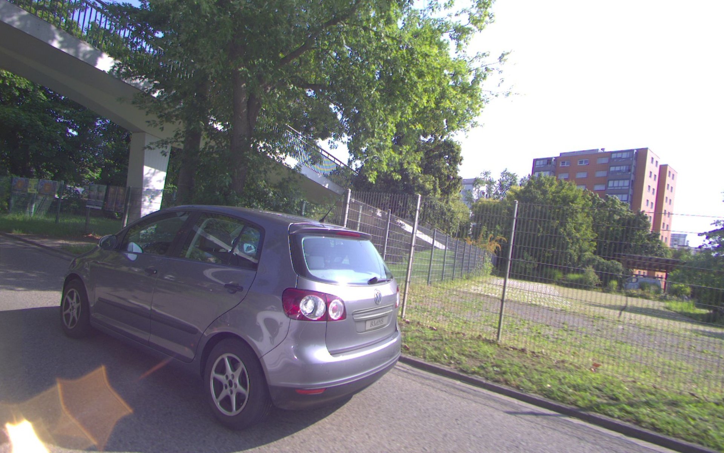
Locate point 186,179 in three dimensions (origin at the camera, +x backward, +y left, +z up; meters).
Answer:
(-9.46, 4.49, 1.41)

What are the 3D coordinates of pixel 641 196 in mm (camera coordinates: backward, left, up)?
(-68979, -51601, 7202)

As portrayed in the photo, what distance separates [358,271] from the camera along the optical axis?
318cm

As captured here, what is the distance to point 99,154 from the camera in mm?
25659

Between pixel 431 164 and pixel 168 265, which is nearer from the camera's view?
pixel 168 265

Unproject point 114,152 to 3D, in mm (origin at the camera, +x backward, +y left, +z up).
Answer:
(-24214, 16242, 5278)

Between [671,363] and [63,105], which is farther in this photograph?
[63,105]

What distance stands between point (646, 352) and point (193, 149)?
11.0 metres

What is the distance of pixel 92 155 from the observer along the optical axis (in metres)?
25.3

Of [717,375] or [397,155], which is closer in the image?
[717,375]

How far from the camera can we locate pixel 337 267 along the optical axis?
2.50 meters

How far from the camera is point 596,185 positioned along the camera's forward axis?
75.5 metres

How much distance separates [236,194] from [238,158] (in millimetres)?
801

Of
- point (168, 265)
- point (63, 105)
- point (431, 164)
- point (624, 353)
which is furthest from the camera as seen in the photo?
point (63, 105)

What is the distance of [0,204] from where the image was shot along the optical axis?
1728cm

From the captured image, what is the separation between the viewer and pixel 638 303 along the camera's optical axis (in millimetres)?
27379

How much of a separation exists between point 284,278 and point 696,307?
33.8 m

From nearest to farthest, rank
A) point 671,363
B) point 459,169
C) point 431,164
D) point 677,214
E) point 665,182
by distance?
point 677,214, point 671,363, point 431,164, point 459,169, point 665,182

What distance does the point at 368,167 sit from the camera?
28.5 feet

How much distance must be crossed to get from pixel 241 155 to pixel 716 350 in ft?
39.5

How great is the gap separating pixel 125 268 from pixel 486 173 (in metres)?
77.4

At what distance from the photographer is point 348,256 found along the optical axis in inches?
133

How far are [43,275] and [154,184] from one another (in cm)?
694
